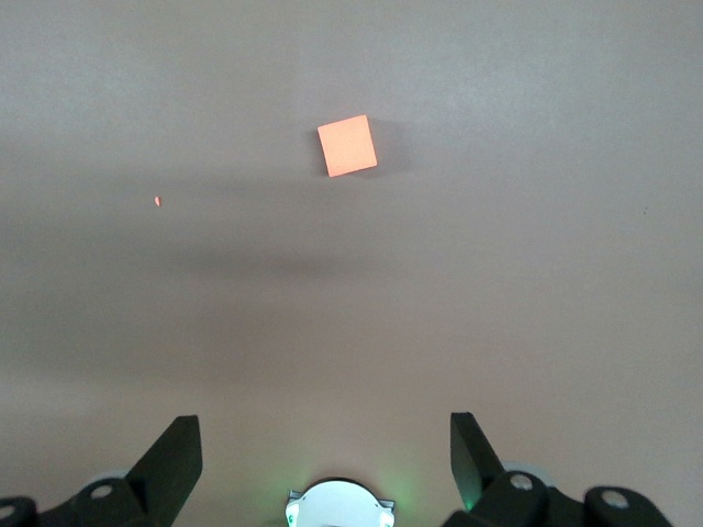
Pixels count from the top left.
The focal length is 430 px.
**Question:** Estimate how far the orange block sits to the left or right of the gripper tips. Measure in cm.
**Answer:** right by 0.6 cm

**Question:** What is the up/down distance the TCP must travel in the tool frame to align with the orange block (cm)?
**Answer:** up by 16.2 cm

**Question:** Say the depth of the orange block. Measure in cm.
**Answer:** 50.9 cm

